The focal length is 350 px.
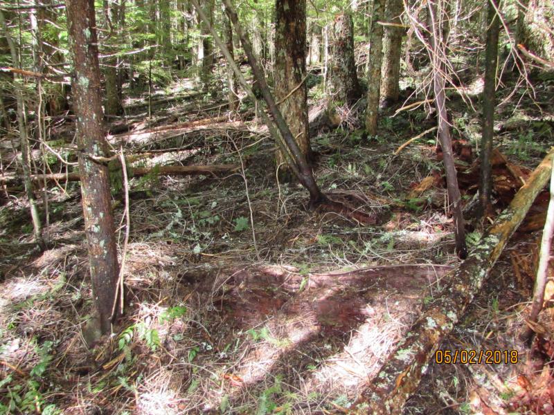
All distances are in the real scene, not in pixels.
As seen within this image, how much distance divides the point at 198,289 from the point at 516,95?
7.56m

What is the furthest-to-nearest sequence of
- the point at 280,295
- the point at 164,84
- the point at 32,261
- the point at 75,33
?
the point at 164,84 → the point at 32,261 → the point at 280,295 → the point at 75,33

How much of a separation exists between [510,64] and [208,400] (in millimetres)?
9208

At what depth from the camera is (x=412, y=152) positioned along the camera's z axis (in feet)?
18.0

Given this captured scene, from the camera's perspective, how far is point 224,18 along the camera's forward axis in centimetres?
888

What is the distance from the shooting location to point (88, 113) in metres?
2.86

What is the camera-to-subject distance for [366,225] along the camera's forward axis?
4.16 metres

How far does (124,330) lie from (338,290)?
201 centimetres

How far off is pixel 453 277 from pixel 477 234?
82 centimetres

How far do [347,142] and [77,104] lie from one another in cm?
477

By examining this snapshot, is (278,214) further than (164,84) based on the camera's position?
No

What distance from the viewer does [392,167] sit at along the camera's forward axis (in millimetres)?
5211

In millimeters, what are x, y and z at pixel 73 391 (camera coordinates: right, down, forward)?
(-1698, 1542, 2914)

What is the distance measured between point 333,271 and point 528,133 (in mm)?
4602

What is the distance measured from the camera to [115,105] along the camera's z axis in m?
11.0

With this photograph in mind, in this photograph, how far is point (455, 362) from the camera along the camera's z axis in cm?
261

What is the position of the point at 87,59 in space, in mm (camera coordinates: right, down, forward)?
(-1518, -1190, 2795)

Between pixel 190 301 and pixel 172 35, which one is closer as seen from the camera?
pixel 190 301

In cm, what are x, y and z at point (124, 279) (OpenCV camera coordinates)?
(-156, 74, 359)

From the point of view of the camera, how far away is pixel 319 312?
3.12 metres

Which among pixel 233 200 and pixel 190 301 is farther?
pixel 233 200

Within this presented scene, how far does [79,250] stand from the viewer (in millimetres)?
4223

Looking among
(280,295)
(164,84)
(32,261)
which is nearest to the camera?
(280,295)
